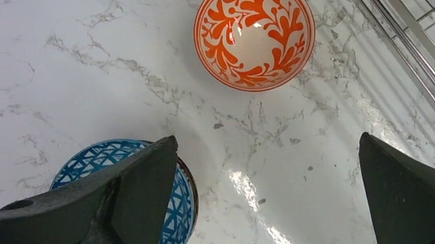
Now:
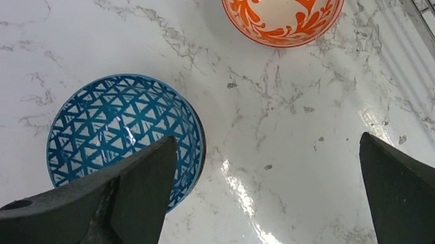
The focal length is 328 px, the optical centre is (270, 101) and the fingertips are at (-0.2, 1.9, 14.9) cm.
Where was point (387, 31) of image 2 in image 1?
[362, 55]
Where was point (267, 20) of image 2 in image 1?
[244, 59]
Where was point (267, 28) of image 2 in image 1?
[245, 68]
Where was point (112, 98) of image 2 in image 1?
[102, 160]
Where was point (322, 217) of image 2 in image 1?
[319, 243]
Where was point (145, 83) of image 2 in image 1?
[131, 145]
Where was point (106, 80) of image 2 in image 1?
[93, 147]
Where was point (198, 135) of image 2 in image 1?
[187, 190]
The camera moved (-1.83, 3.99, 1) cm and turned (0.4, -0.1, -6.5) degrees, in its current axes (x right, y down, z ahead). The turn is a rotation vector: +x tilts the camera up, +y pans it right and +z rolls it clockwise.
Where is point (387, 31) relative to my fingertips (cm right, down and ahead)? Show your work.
In image 1: (362, 55)
Lens distortion: small
Corrected for the turn = (362, 55) rotated by (-0.4, 0.1, 6.5) degrees = (367, 68)
Shift in y = 68 - 31 = 37 px
Pixels from centre = 68 - 101 = -33 px
Depth = (focal length * move down - pixels from centre * move ahead) / shift = (328 * 3.99 - (-33) * 1) / 37 = (1308.72 - (-33)) / 37 = 1341.72 / 37 = 36.3 cm
Right of the camera: about 12.9 cm
Down from the camera: about -7.9 cm
From the fingertips = (right, down, depth) - fingertips = (12.9, -7.9, 36.3) - (-0.2, 1.9, 14.9) = (13.1, -9.8, 21.4) cm
Between the fingers? no
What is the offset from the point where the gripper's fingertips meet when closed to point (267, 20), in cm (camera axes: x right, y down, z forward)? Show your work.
In image 1: (244, 59)
Lens distortion: small
Corrected for the turn = (244, 59) rotated by (-0.4, 0.1, 6.5) degrees = (249, 59)
Shift in y = 59 - 20 = 39 px
Pixels from centre = 59 - 101 = -42 px
Depth = (focal length * move down - pixels from centre * move ahead) / shift = (328 * 3.99 - (-42) * 1) / 39 = (1308.72 - (-42)) / 39 = 1350.72 / 39 = 34.6 cm
Right of the camera = (x - centre x) * depth / focal length = (267 - 270) * 34.6 / 328 = -0.3 cm
Down from the camera = (y - centre y) * depth / focal length = (20 - 101) * 34.6 / 328 = -8.5 cm
From the fingertips = (right, down, depth) - fingertips = (-0.3, -8.5, 34.6) - (-0.2, 1.9, 14.9) = (-0.1, -10.4, 19.7) cm
Between the fingers? no
